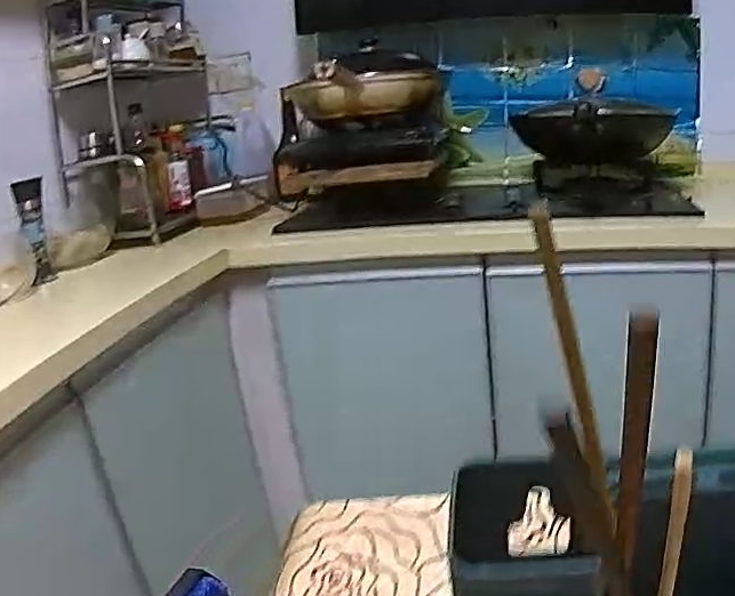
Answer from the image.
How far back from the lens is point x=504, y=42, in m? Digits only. 1.501
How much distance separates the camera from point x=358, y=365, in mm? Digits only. 1193
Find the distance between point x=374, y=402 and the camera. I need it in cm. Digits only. 120.7
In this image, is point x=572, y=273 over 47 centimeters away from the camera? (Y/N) Y
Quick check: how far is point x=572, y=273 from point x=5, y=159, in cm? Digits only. 101.4
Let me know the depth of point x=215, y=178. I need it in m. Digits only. 1.527
